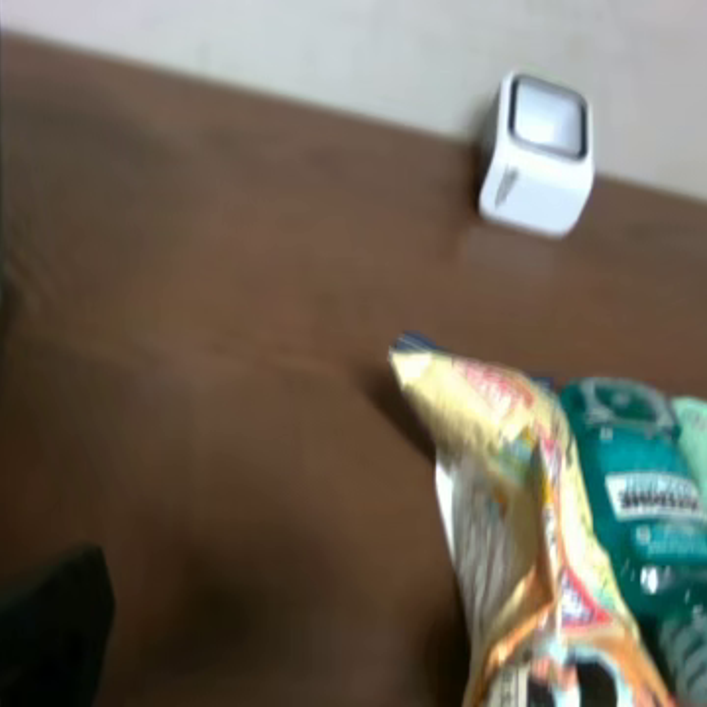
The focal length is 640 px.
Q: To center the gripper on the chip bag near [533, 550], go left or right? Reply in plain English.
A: Relative to my fingers, the chip bag near [533, 550] is on my right.
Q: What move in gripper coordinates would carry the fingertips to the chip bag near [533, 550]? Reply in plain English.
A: The hand-frame displacement from the fingertips to the chip bag near [533, 550] is 5.0 cm right, 10.9 cm down and 12.3 cm forward.
